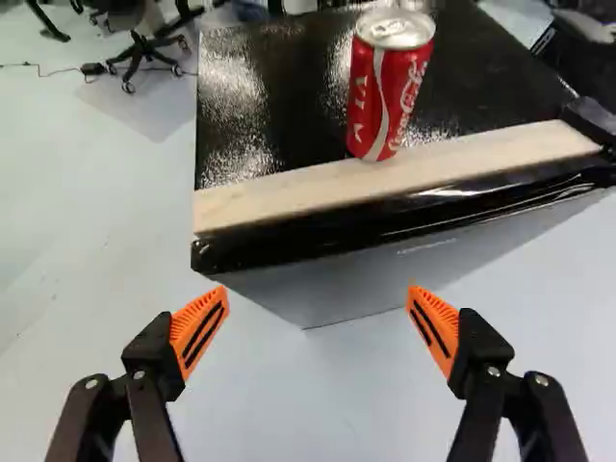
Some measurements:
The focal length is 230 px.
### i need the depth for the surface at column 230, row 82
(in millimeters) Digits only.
303

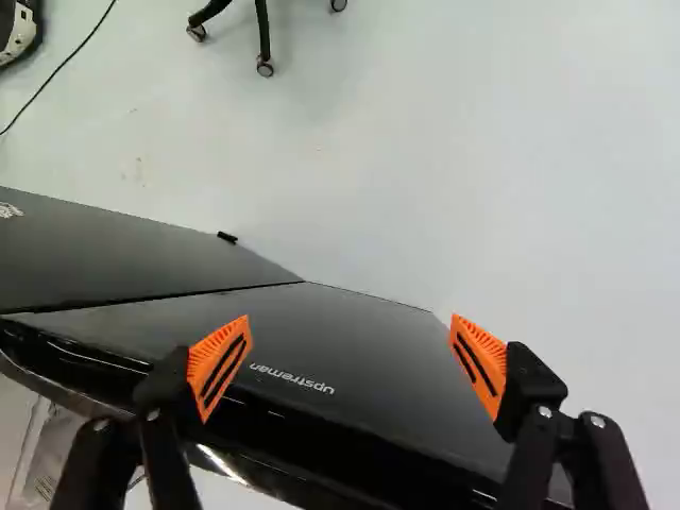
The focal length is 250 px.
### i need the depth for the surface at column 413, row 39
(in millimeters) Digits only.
913

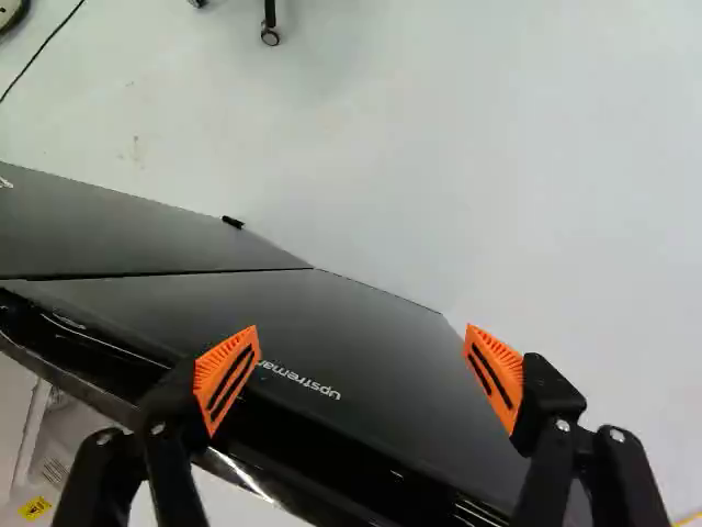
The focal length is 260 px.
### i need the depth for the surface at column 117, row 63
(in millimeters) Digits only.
1072

